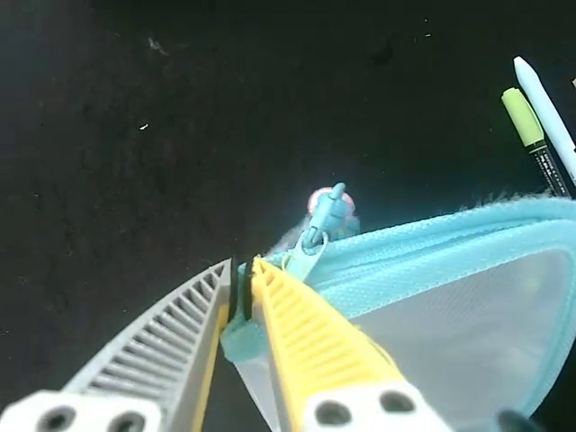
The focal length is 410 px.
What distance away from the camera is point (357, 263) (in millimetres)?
153

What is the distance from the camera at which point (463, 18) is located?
0.857ft

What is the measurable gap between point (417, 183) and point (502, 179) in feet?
0.17

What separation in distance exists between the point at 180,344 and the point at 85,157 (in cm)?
24.5

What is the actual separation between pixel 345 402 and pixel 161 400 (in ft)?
0.11

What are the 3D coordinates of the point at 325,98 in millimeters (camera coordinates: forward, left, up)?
(273, -31, 74)

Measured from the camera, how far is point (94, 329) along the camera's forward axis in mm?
298

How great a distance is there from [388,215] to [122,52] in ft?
0.71

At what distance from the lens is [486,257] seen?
0.16 m

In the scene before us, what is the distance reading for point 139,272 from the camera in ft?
0.96

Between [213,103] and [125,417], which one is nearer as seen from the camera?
[125,417]

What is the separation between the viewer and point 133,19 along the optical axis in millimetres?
290

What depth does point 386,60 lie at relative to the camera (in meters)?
0.27

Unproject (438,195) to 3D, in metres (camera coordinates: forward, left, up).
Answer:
(0.264, -0.103, 0.009)

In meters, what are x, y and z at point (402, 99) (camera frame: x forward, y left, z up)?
(0.267, -0.081, 0.072)

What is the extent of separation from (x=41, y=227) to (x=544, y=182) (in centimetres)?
34.3

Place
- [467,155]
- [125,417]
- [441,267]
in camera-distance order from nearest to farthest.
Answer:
1. [125,417]
2. [441,267]
3. [467,155]

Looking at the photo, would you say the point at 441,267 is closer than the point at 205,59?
Yes

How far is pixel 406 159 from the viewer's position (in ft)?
0.88

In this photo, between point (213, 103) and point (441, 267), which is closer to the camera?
point (441, 267)

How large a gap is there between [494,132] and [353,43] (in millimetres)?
107

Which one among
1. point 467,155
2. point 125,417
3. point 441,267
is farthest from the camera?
point 467,155

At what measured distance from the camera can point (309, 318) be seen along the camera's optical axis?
107mm
